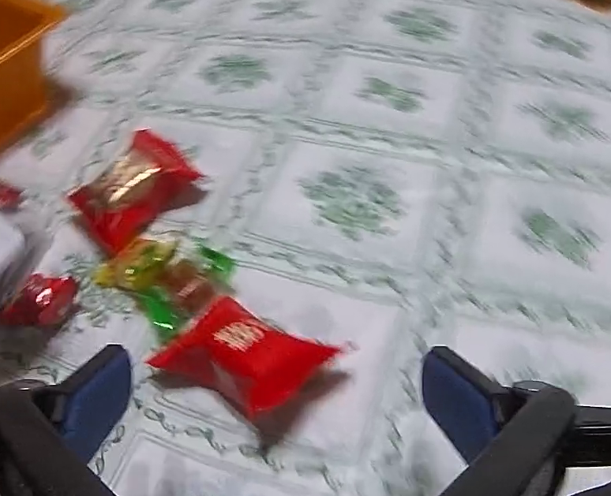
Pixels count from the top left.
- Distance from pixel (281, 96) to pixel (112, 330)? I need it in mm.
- Around 171 mm
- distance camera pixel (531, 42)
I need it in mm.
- Around 360 mm
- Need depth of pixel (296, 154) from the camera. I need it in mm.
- Around 307 mm
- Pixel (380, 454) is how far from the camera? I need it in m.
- Around 0.204 m
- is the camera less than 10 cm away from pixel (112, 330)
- No
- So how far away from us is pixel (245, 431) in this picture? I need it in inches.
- Around 8.4 in
